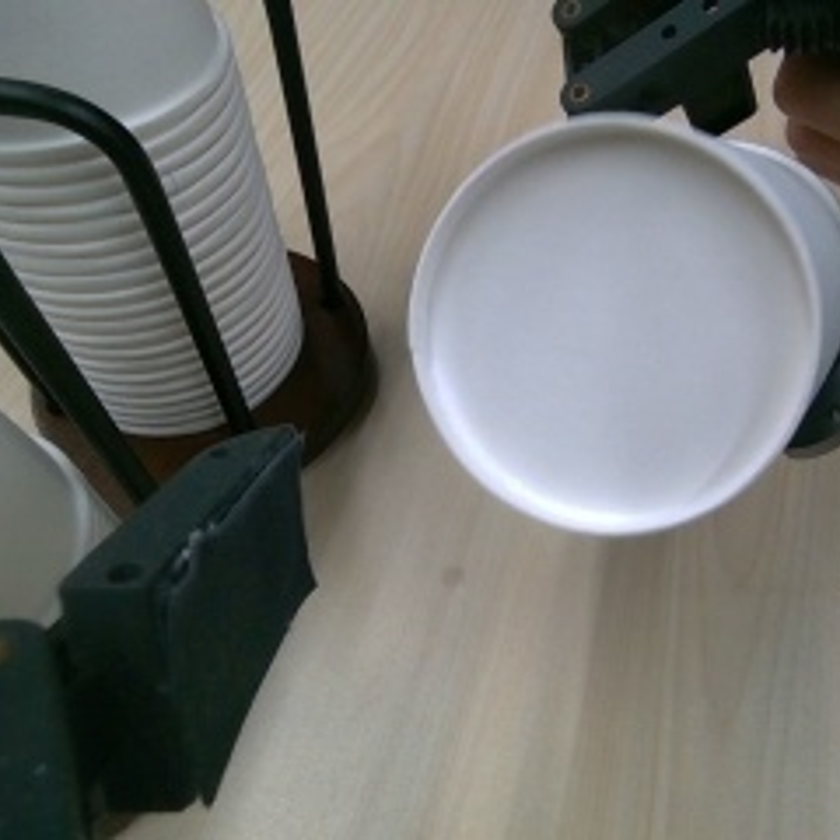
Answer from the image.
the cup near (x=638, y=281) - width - 2.1 in
